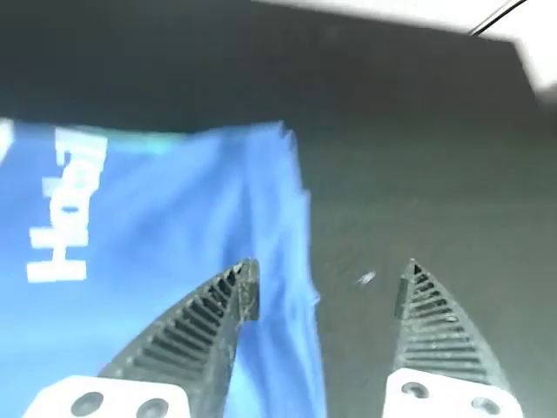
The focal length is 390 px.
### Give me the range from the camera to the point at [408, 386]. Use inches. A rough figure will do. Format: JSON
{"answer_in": 3}

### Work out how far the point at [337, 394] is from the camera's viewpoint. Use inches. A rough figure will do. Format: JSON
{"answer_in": 8}

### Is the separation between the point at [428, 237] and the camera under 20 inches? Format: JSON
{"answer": true}

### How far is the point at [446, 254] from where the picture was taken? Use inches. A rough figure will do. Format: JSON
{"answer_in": 10}

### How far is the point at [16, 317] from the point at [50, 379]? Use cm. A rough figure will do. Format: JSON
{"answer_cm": 3}

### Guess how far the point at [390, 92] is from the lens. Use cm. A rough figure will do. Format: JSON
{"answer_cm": 27}

